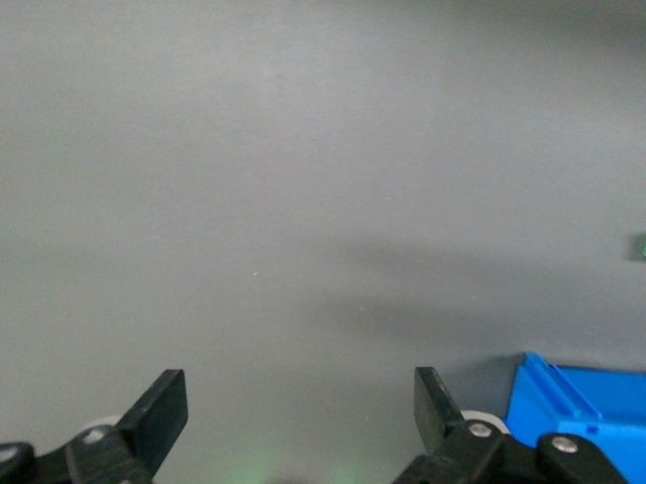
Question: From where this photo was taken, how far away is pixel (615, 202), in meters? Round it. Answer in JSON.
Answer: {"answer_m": 0.50}

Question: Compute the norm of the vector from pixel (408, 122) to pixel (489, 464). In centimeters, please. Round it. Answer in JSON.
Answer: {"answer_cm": 45}

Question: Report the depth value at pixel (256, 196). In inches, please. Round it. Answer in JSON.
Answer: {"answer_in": 21}

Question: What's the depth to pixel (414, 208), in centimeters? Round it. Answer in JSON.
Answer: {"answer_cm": 52}

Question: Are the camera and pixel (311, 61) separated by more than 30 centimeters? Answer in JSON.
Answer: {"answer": true}

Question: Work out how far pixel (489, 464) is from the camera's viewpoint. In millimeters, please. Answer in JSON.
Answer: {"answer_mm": 93}

